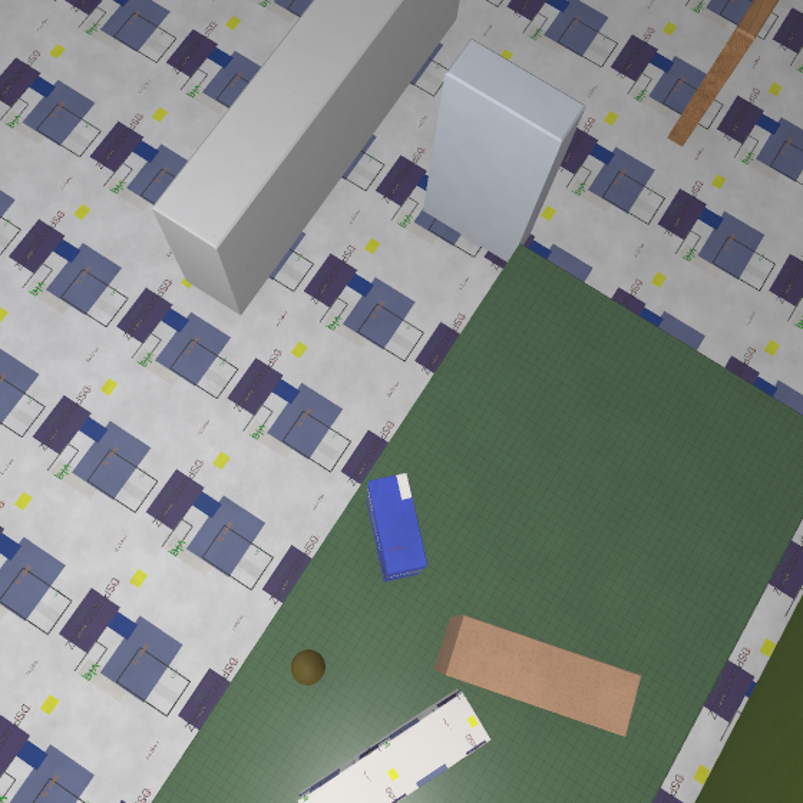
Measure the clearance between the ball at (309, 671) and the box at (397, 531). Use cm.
11.9 cm.
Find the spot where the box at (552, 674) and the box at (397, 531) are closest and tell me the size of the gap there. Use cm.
6.8 cm.
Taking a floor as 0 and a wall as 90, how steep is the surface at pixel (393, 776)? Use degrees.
0°.
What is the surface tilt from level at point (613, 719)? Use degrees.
0°.
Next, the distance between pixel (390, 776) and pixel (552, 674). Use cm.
23.1 cm.
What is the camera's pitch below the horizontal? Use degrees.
76°.
